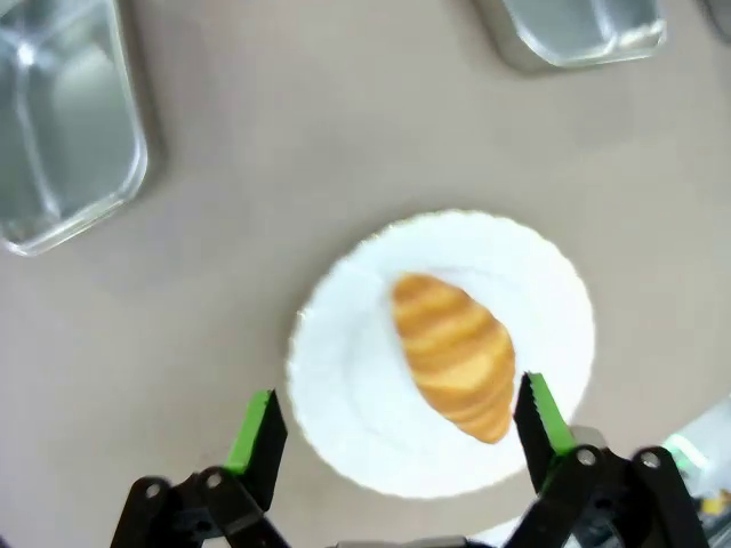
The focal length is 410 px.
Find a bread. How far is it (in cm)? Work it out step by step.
Position in the image: (454, 355)
Edge pixels: (409, 371), (510, 340)
Size in pixels = √((510 - 409)² + (371 - 340)²) = 106 px
Actual size ≈ 6.8 cm
Distance from the camera = focal length · actual size / size in pixels = 410 · 6.8 / 106 = 26.3 cm
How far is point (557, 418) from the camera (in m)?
0.103
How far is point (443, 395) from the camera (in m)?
0.247
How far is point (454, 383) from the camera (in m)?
0.241
